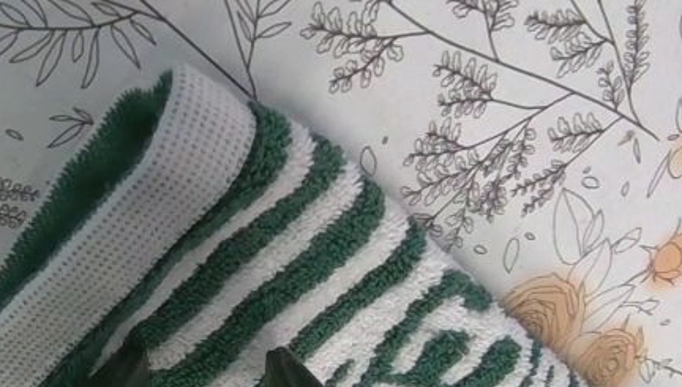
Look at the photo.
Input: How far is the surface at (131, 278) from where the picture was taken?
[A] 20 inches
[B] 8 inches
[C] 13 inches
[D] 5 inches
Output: D
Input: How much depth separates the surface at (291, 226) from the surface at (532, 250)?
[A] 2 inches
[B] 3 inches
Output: A
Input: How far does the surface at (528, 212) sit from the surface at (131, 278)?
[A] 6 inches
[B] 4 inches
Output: B
